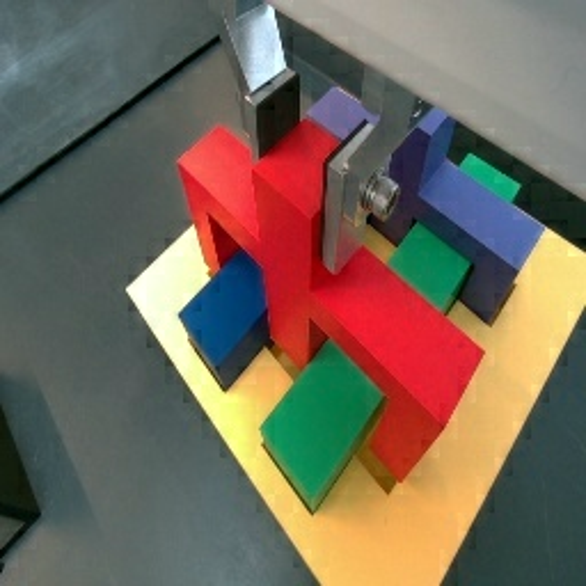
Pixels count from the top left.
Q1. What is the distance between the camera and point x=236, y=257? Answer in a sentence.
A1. Point x=236, y=257 sits 0.223 meters from the camera.

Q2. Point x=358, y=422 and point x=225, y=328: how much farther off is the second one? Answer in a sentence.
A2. Along the depth axis, point x=225, y=328 lies beyond point x=358, y=422 by 0.028 meters.

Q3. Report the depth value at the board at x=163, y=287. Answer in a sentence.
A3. Seen from the camera, the board at x=163, y=287 lies at a depth of 0.252 meters.

